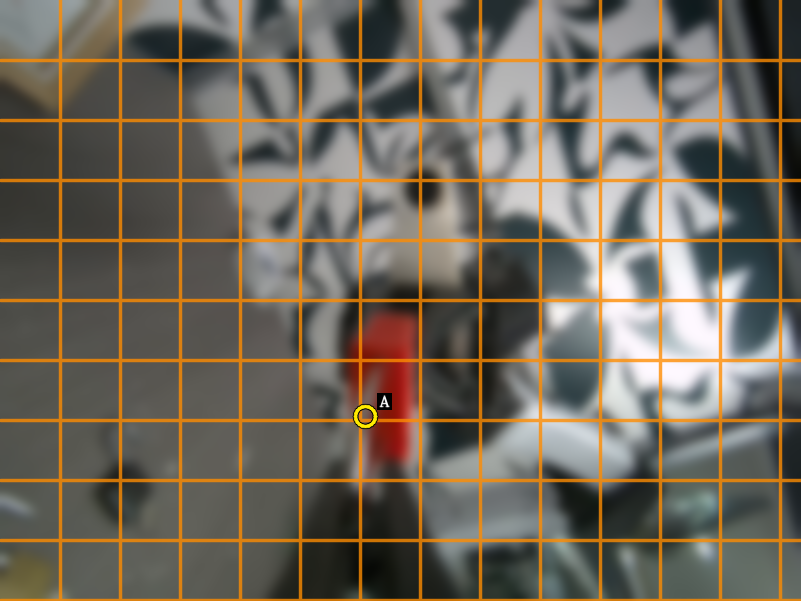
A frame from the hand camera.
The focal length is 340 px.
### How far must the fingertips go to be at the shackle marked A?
1.8 centimeters

